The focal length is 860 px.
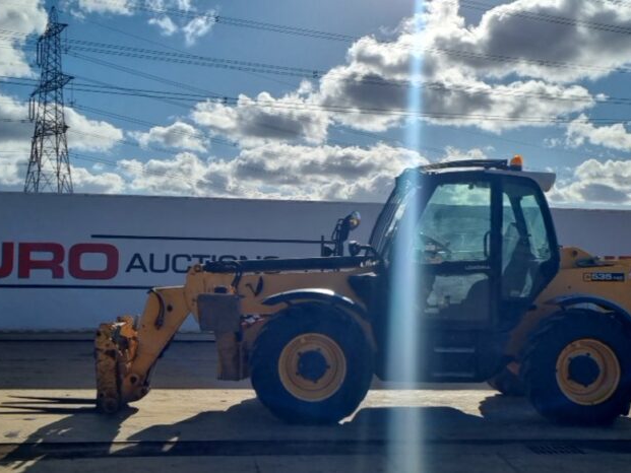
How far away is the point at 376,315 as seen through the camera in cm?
800

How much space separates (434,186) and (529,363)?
190cm

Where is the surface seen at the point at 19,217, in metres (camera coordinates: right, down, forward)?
(-5.48, -0.35, 16.05)

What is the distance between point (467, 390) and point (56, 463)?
227 inches

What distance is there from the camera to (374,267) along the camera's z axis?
8.24 meters

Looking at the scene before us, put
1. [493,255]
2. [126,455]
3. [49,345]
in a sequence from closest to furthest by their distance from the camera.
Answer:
1. [126,455]
2. [493,255]
3. [49,345]

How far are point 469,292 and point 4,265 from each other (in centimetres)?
1063

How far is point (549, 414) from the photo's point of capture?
7.99 meters

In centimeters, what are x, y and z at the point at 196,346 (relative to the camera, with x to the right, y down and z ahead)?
(-210, 195, 1522)

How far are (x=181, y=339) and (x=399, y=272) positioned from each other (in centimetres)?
870

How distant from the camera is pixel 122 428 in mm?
7595

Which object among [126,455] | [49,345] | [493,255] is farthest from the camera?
[49,345]

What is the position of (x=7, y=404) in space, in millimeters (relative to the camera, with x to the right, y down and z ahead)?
(-3136, 1714, 8834)

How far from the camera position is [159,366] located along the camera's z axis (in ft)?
40.7

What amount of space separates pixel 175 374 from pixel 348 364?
465cm

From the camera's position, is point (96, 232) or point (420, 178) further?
point (96, 232)

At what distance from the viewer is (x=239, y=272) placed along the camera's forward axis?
28.0 feet

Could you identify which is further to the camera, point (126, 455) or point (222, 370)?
point (222, 370)

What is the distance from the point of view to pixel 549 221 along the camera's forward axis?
8.34 meters

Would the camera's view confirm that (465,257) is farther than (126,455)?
Yes

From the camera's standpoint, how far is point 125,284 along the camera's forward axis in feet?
52.4

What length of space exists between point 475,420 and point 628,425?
1466 mm

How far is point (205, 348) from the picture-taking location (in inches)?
589
